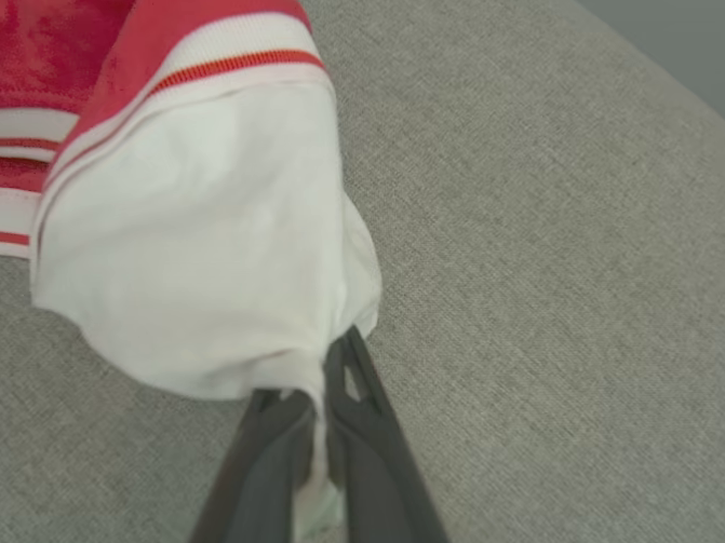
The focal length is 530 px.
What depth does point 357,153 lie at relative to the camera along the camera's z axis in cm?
20.4

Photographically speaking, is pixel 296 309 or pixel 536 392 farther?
pixel 536 392

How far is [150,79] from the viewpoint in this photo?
0.117m

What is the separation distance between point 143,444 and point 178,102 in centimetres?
10.7

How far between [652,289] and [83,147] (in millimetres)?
204

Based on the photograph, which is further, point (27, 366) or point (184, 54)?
point (27, 366)

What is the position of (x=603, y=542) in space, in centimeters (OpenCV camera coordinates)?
(7.8, 8.9, 18.1)

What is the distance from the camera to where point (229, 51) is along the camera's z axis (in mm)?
117

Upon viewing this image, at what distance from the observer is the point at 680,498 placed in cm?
19.3

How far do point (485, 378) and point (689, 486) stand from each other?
3.19 inches

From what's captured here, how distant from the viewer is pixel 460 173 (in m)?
0.212

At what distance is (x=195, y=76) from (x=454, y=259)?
0.117 m

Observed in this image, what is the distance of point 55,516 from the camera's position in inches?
5.87

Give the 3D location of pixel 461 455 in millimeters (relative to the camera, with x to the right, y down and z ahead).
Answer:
(32, 60, 179)

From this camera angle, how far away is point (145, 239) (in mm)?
106

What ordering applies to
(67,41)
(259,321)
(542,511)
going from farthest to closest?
1. (542,511)
2. (67,41)
3. (259,321)

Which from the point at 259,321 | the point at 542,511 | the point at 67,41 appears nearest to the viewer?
the point at 259,321

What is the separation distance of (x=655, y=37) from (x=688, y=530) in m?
0.380

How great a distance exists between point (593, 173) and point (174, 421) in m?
0.189

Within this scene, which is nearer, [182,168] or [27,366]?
[182,168]

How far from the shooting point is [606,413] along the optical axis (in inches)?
7.69

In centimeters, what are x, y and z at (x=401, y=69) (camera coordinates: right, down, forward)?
(1.5, -8.3, 22.3)

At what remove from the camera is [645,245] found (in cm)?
22.3
